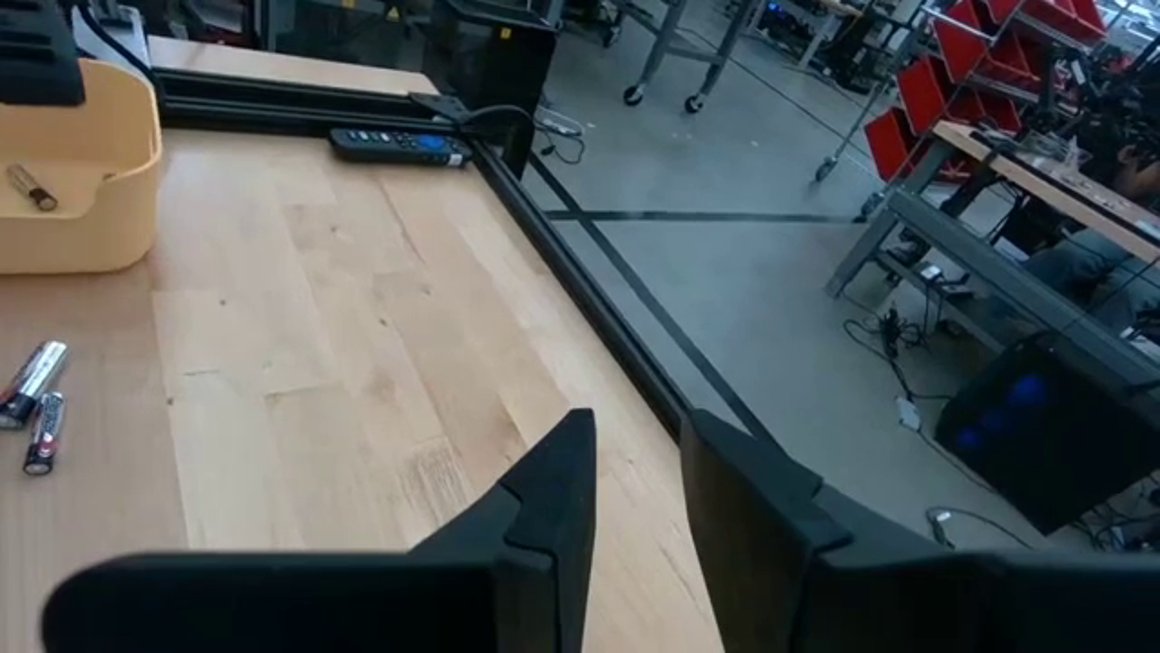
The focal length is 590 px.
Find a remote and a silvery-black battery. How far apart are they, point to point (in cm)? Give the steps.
Remote: pixel (365, 146), depth ≈ 54.7 cm
Silvery-black battery: pixel (49, 414), depth ≈ 28.8 cm
Difference across the image ≈ 22.4 cm
Depth difference = 54.7 - 28.8 = 25.9 cm
Total distance = √(difference across the image² + depth difference²) = √(22.4² + 25.9²) = 34.2 cm
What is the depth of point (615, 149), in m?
3.066
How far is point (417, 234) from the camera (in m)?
0.505
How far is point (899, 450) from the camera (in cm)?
200.5
